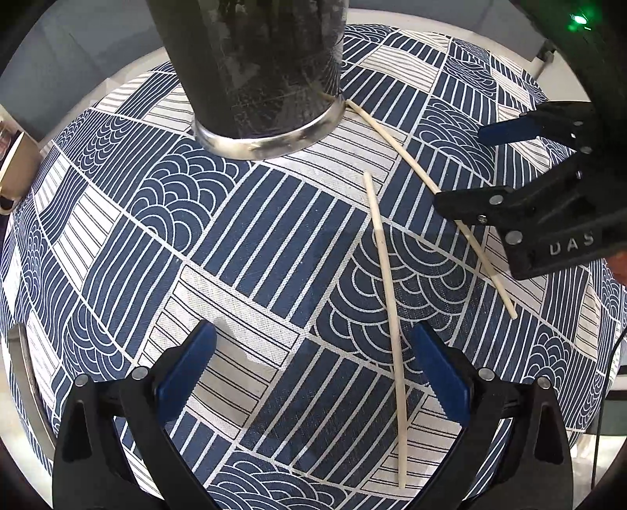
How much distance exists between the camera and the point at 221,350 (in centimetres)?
10.9

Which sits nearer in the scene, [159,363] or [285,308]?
[159,363]

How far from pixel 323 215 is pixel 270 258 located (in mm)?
37

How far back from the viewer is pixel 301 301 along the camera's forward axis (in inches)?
4.61

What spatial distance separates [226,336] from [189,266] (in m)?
0.04

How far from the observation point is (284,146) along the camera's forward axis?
139mm

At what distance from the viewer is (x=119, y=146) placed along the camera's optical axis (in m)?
0.15

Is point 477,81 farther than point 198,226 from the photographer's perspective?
Yes

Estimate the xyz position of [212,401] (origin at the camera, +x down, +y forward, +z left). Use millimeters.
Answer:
(76, 101, 52)

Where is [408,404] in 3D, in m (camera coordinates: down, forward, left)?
(0.078, 0.102, -0.050)

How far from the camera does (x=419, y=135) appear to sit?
0.15 metres

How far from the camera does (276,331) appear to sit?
0.11m

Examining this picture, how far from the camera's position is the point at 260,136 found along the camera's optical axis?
0.432 feet

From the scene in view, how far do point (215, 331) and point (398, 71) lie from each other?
0.867 ft

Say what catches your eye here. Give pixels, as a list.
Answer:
- pale mug (16,169)

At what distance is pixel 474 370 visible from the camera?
0.217ft

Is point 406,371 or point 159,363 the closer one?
point 159,363

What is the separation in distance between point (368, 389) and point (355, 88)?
213 millimetres
